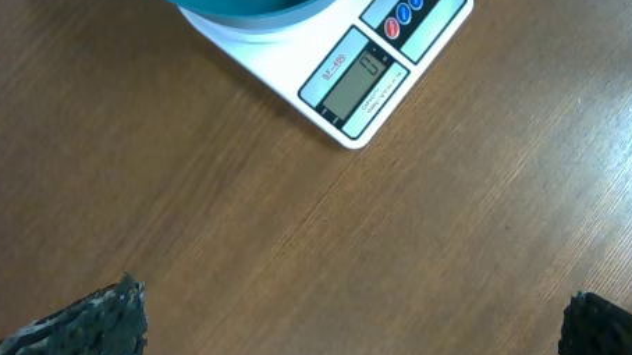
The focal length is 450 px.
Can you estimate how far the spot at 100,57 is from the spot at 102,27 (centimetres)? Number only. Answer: 2.5
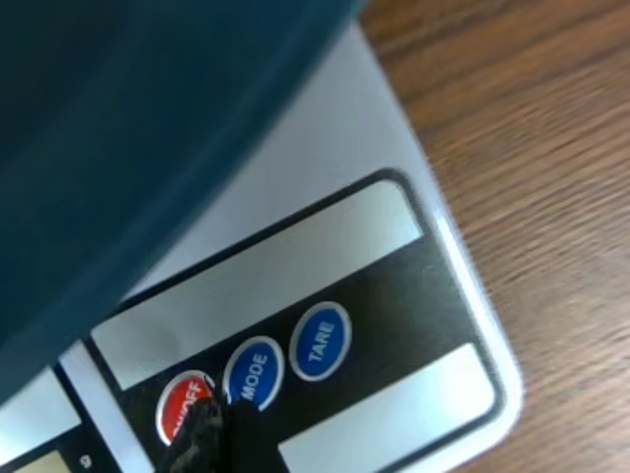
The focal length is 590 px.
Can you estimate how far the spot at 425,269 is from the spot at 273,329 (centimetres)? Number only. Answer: 3.2
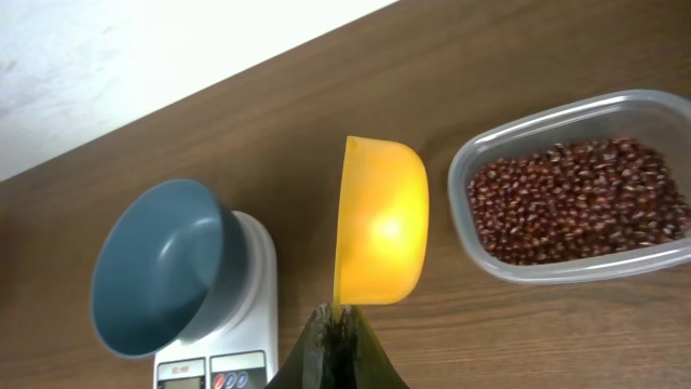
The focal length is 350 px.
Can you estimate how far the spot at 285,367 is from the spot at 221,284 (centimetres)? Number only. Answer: 25.7
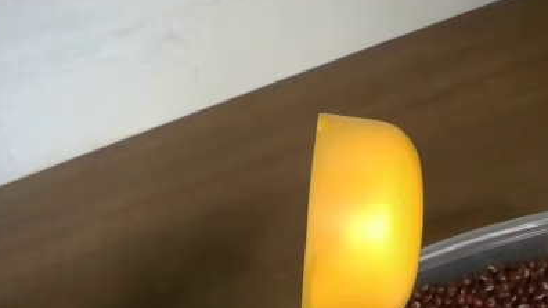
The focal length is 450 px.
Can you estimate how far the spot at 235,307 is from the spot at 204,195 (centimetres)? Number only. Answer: 13.1
